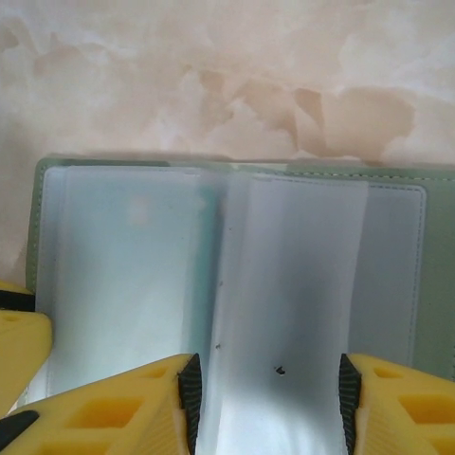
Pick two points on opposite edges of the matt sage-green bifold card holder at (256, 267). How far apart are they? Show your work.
Physical span ≈ 7.2 cm
Edge pixels: (250, 383), (255, 164)
Span in pixels = √((255 − 250)² + (383 − 164)²) = 219 px
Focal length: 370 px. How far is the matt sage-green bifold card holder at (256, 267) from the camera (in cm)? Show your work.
Distance = focal length × physical span / span in pixels = 370 × 7.2 / 219 = 12.2 cm
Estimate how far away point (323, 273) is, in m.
0.12
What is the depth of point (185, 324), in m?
0.12
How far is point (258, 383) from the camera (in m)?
0.12
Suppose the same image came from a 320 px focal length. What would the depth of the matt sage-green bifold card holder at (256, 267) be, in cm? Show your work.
Distance = focal length × physical span / span in pixels = 320 × 7.2 / 219 = 10.5 cm
